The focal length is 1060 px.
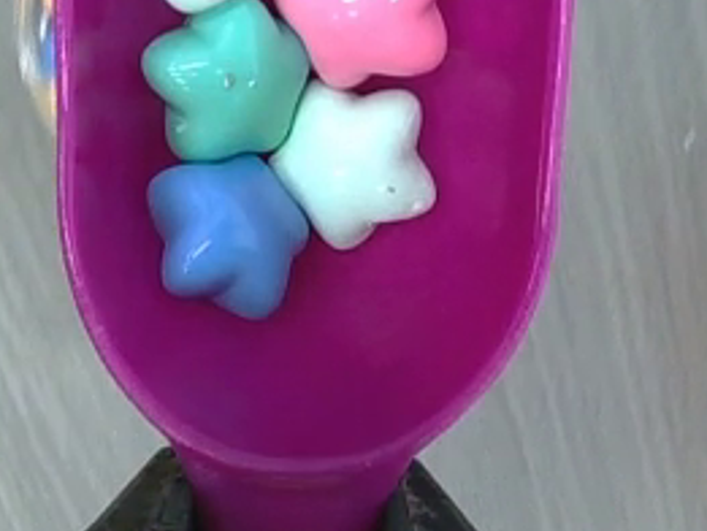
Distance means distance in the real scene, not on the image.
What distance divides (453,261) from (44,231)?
0.206 meters

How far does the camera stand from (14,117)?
29.6 centimetres

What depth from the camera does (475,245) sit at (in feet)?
0.410

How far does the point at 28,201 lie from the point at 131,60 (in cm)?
19.3

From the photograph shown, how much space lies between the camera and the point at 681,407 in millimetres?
399

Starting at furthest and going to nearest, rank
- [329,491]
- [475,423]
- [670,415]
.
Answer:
[670,415], [475,423], [329,491]

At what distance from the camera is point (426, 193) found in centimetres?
12.7

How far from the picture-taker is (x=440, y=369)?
4.73 inches

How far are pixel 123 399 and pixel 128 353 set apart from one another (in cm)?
21.5

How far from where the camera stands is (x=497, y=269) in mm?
123

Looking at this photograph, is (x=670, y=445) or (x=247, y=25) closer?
(x=247, y=25)

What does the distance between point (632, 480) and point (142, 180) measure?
1.048ft

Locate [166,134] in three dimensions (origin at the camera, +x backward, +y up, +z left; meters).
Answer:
(-0.125, 0.015, 0.022)

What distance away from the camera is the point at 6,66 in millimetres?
292

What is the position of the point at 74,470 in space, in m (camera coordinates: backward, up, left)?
(-0.325, -0.064, 0.087)

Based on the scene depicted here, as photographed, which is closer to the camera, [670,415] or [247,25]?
[247,25]

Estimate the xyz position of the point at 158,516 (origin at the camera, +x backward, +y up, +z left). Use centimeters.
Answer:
(-11.0, -2.6, 2.1)

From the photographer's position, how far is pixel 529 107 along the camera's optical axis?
4.77 inches

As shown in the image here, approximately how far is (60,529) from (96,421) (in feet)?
0.124

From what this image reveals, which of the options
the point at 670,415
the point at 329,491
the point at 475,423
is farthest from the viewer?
the point at 670,415

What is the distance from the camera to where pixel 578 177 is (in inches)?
14.20

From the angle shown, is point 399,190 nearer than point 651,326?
Yes
